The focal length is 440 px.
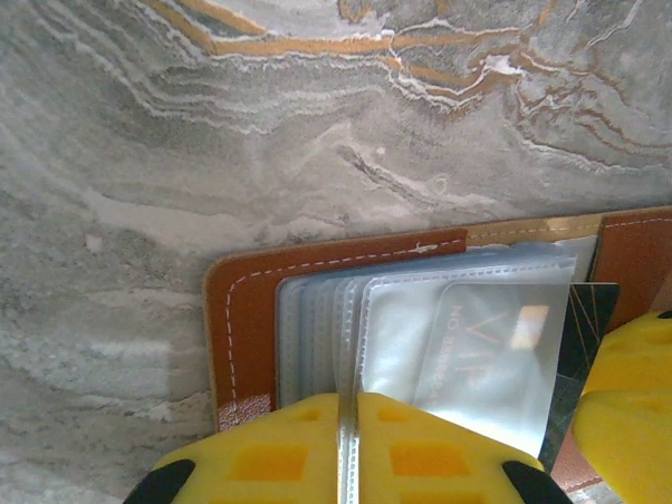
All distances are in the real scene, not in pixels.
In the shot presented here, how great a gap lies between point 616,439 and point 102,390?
111mm

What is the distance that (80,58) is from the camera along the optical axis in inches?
2.43

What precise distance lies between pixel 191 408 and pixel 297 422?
26 millimetres

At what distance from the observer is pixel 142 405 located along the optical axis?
84mm

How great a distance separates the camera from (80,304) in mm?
73

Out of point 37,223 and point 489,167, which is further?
point 489,167

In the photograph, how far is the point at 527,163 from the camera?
10.3 cm

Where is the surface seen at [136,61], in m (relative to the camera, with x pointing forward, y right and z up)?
(0.065, -0.029, 0.028)

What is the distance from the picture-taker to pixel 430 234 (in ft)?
0.310

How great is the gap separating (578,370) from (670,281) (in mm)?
56

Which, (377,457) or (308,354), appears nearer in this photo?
(377,457)

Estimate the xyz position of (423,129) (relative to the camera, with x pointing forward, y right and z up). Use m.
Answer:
(0.088, 0.018, 0.025)

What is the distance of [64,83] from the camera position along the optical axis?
62 mm

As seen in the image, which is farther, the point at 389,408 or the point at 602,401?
the point at 602,401

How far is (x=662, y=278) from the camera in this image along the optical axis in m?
0.134

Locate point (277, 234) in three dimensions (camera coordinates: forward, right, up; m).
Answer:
(0.083, -0.011, 0.003)

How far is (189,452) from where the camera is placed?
6.6 centimetres

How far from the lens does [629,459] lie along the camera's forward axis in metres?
0.097

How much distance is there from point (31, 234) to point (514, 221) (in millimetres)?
98

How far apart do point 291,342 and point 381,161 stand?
4.0cm

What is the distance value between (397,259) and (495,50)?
0.047 meters
